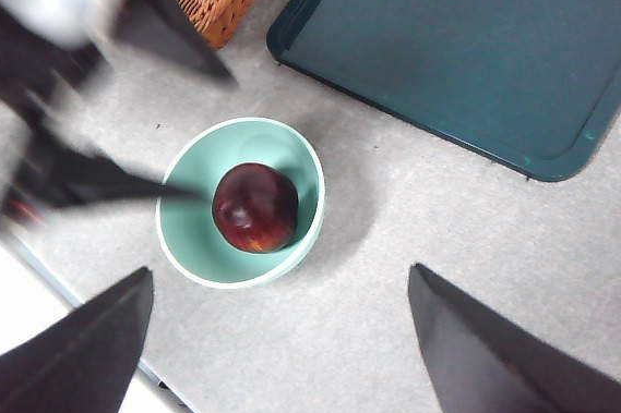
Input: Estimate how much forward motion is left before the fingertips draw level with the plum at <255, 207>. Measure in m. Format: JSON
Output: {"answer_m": 0.171}
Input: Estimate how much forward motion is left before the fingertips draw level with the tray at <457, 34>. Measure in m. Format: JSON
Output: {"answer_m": 0.287}
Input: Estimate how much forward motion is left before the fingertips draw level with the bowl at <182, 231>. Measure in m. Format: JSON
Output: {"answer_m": 0.191}
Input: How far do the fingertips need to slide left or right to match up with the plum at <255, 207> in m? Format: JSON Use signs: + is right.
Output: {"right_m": -0.016}
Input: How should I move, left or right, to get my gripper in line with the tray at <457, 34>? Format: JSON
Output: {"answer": "right"}
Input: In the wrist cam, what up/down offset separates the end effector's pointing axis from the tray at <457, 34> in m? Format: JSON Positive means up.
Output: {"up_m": 0.027}
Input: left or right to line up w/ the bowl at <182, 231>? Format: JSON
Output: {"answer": "left"}
